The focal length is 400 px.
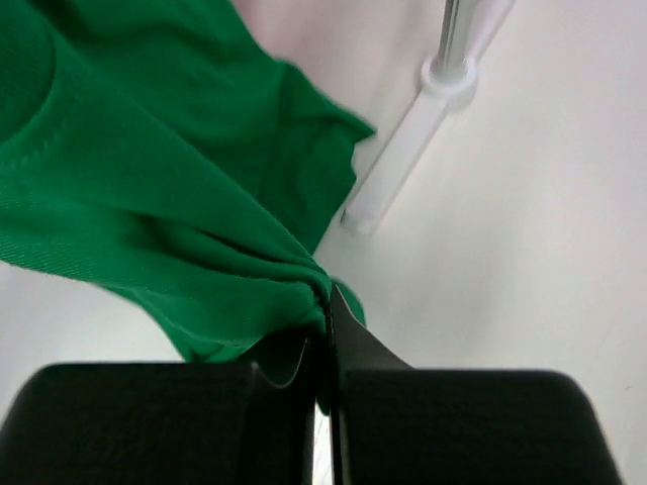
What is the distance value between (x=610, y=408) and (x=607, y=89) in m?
0.30

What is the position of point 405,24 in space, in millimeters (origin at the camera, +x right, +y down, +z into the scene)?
(87, -248, 441)

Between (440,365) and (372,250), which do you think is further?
(372,250)

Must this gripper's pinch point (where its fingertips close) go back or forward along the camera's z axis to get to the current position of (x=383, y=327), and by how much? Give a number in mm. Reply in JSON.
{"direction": "forward", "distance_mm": 211}

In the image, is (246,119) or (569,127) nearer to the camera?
(246,119)

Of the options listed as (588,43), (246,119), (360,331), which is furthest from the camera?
(588,43)

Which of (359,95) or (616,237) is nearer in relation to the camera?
(616,237)

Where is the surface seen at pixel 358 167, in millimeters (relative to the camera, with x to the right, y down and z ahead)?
(31, -80, 404)

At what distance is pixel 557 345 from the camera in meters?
0.33

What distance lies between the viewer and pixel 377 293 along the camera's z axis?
0.37 m

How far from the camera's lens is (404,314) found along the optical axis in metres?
0.36

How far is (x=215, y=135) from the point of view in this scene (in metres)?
0.30

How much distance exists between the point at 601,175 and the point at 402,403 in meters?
0.42

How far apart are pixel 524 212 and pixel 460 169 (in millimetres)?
72

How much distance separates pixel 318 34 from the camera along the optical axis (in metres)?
0.46

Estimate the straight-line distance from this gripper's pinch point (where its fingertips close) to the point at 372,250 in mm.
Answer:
235

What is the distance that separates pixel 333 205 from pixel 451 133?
0.462 ft

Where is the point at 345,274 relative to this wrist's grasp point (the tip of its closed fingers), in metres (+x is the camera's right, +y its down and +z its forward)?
(0.018, 0.011, 0.229)

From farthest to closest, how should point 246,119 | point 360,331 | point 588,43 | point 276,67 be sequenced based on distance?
1. point 588,43
2. point 276,67
3. point 246,119
4. point 360,331

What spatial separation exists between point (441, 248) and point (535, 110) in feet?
0.56

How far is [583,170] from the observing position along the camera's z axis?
0.37 m

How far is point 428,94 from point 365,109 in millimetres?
66

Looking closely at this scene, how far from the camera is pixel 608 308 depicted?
1.099 ft

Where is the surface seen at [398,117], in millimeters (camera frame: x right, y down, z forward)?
(74, -133, 412)

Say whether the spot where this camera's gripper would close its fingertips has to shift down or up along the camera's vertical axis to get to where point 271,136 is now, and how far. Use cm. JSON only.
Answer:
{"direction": "up", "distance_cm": 11.7}

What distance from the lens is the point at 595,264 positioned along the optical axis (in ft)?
1.13

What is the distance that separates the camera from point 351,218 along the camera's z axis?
37.4 cm
